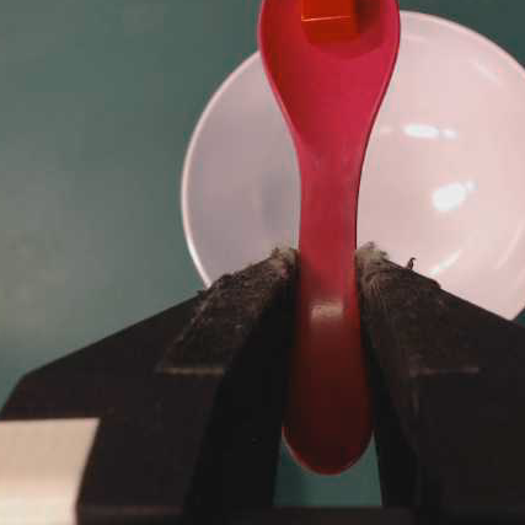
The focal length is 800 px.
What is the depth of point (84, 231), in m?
0.399
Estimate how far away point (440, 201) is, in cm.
37.4
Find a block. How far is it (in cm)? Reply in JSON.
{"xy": [328, 14], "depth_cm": 16.7}
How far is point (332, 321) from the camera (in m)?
0.155
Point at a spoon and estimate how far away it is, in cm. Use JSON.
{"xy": [328, 75], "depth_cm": 16.9}
